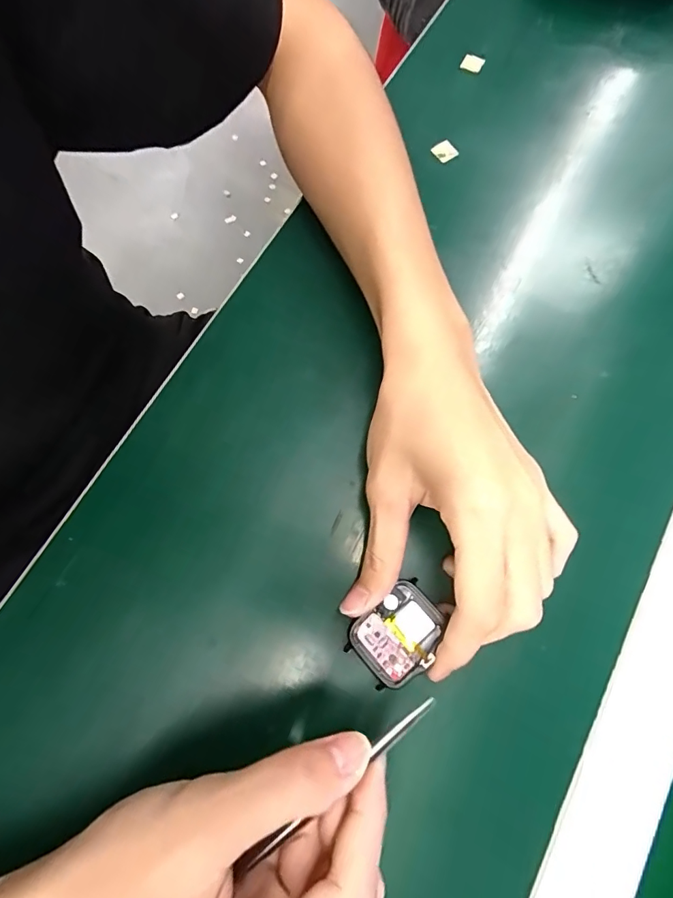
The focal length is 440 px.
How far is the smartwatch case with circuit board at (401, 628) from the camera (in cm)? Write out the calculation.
Opposite edges: (366, 666), (436, 607)
Real size: about 4.5 cm
Size in the image = sqrt((436 - 366)^2 + (666 - 607)^2) = 92 px
Depth = focal length * real size / size in the image = 440 * 4.5 / 92 = 21.5 cm
